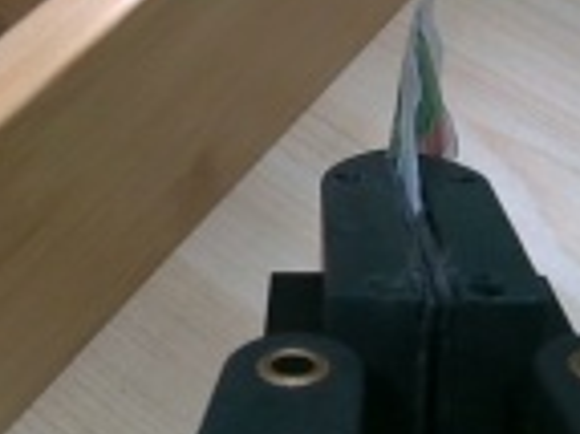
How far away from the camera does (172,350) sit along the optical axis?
0.187 metres

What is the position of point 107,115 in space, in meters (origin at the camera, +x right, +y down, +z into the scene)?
(-0.030, -0.017, 0.146)

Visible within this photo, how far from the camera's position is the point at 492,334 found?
0.256 ft

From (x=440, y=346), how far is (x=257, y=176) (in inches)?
5.11

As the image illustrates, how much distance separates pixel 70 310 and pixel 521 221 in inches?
3.92

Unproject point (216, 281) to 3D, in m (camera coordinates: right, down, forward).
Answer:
(-0.016, 0.014, 0.194)

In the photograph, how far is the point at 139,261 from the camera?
186 mm

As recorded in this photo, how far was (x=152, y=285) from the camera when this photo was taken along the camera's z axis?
194 mm

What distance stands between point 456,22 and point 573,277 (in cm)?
7.6

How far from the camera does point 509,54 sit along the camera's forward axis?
0.221 meters

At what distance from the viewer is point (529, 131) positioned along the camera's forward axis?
0.688ft

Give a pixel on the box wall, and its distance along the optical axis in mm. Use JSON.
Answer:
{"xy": [131, 66], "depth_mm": 145}

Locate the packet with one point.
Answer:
(423, 99)

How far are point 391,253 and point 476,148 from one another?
5.06 inches

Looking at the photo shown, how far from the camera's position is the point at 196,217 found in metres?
0.197

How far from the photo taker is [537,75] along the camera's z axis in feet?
0.716

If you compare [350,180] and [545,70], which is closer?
[350,180]

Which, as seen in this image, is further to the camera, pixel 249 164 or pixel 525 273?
pixel 249 164

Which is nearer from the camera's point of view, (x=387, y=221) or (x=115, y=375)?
(x=387, y=221)
